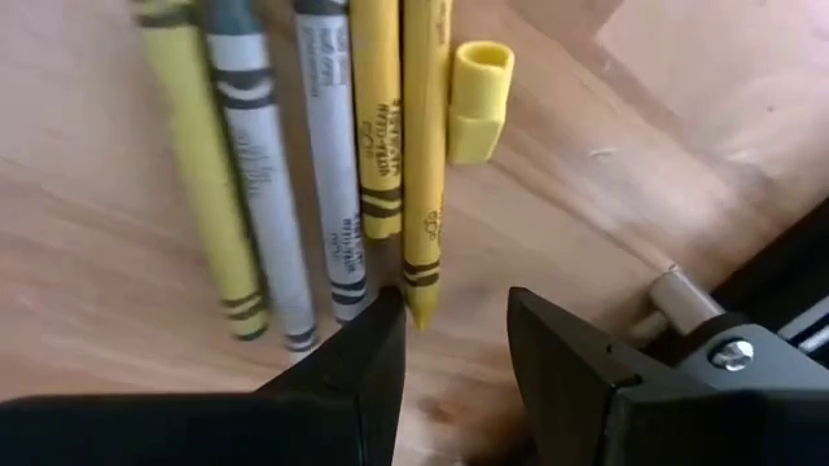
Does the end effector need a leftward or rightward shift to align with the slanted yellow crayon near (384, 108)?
Left.
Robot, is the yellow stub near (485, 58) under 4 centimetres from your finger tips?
No.
